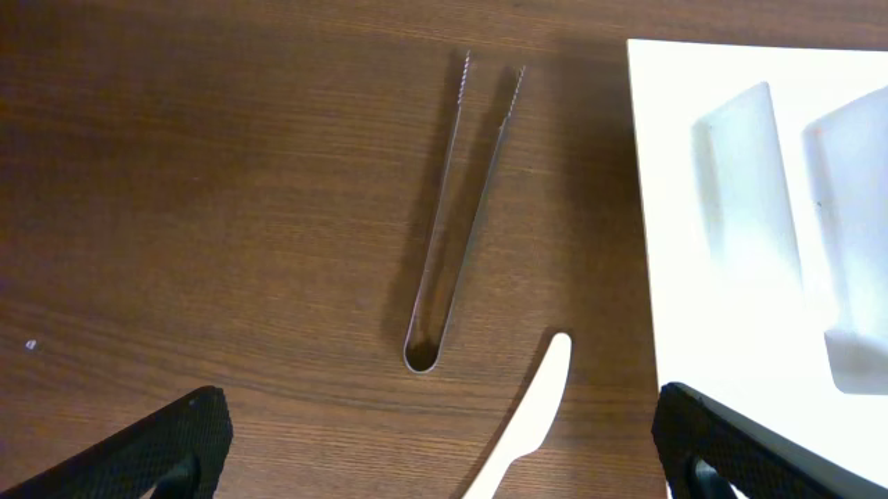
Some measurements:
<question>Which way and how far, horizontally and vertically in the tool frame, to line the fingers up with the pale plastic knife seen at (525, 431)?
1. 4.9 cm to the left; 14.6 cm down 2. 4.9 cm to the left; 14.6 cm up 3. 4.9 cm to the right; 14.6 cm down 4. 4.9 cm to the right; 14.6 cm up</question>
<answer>3.</answer>
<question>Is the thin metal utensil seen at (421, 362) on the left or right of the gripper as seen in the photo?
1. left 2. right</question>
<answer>1.</answer>
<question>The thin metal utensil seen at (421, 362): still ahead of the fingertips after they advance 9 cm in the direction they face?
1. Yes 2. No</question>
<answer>1.</answer>
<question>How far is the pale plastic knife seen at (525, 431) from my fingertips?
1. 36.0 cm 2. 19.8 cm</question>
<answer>2.</answer>
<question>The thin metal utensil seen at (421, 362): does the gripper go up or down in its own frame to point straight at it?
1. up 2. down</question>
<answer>2.</answer>
